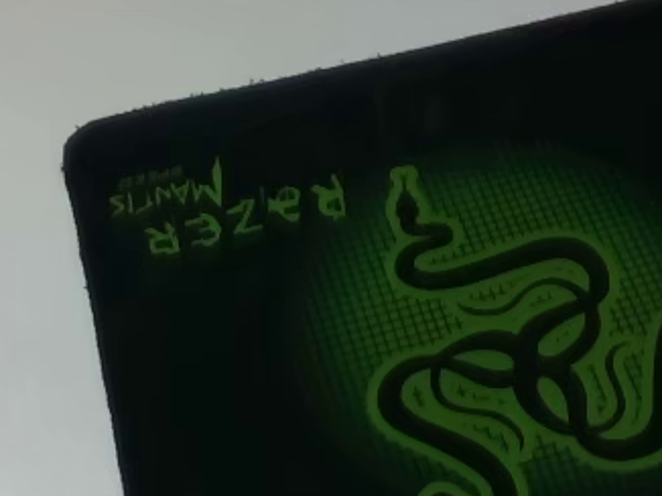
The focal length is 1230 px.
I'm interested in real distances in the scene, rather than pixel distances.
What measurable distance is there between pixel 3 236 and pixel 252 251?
89mm

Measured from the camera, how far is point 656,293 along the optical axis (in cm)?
41.1

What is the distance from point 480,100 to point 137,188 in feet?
0.430

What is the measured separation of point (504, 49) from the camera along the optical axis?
48.0cm

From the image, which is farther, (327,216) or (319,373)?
(327,216)

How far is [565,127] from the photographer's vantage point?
0.456m

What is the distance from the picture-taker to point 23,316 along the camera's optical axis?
0.423m

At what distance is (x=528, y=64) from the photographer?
47.5cm

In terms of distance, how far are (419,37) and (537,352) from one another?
0.485ft

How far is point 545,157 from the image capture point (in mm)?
448

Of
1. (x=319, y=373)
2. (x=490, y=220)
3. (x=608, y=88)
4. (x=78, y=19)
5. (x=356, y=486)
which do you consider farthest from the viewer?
(x=78, y=19)

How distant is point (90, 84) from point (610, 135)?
0.646 ft

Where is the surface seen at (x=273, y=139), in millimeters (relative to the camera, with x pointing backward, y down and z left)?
(-459, -40, 21)

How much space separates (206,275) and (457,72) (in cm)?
12.9

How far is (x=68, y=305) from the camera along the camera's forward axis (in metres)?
0.424

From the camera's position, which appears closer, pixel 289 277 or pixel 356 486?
pixel 356 486

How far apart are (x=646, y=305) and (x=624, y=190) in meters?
0.049

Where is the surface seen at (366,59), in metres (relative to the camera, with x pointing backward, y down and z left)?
(-0.480, -0.072, -0.014)

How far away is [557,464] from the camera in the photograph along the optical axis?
1.236ft

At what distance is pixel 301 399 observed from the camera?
39.5cm

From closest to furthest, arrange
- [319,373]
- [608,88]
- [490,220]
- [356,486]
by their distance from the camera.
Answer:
[356,486] → [319,373] → [490,220] → [608,88]

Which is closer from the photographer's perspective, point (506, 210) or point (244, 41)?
point (506, 210)

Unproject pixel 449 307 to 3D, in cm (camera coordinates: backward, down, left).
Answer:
(-41.2, 2.0, -4.0)
